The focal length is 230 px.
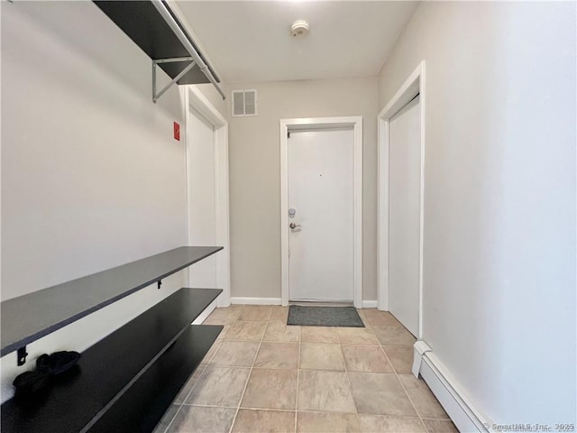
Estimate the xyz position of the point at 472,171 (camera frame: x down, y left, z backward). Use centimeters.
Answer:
(-21, -86, -107)

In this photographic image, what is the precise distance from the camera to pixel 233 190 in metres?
2.57

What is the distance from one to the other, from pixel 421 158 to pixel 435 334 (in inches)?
43.4

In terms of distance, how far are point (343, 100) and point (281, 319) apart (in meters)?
2.35

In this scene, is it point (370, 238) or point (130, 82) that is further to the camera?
point (370, 238)

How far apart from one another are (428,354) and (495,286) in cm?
70

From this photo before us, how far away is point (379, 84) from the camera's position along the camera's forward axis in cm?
239

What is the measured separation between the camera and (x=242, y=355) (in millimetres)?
1669

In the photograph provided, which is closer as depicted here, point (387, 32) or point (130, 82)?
point (130, 82)

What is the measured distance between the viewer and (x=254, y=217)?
8.45 feet

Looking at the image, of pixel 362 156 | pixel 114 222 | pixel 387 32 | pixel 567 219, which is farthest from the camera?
pixel 362 156

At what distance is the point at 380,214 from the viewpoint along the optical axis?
7.79 feet

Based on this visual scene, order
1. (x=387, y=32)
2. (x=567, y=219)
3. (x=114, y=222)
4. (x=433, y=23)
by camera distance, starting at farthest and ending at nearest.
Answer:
(x=387, y=32) > (x=433, y=23) > (x=114, y=222) > (x=567, y=219)

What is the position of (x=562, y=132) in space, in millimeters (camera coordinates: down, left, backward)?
(-252, -819, -688)

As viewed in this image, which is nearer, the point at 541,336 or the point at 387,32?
the point at 541,336

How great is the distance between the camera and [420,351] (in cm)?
144

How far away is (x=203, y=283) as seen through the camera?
7.21ft

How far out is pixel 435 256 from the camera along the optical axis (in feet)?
4.55

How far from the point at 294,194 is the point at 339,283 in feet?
3.74

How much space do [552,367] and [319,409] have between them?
0.98 m

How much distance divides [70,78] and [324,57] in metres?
1.93

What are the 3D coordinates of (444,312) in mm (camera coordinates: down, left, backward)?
(539, -878, -1289)

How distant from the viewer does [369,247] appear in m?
2.49
